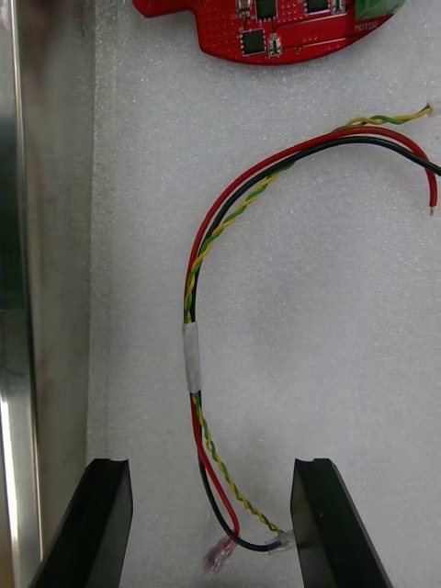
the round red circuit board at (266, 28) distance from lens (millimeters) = 97
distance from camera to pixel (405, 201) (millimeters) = 110
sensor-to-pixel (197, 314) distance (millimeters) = 122
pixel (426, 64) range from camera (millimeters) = 101
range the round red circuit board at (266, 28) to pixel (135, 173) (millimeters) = 54
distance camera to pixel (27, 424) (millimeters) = 104
